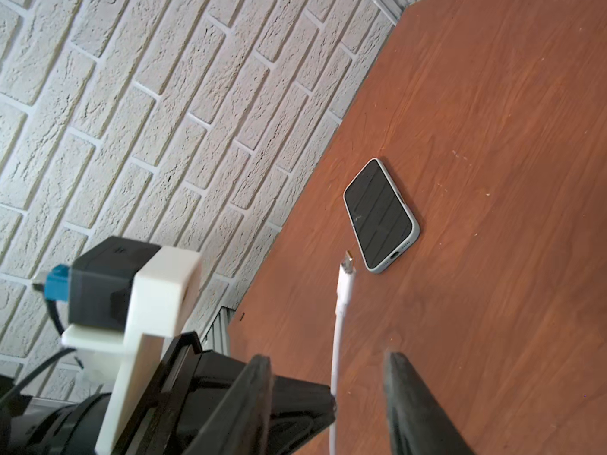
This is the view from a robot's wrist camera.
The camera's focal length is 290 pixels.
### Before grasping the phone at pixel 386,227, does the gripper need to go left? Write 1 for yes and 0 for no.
0

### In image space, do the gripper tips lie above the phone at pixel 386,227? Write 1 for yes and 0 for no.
0

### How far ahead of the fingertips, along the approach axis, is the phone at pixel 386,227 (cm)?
roughly 22.6 centimetres

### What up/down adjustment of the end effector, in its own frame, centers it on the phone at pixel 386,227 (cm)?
down 8.2 centimetres

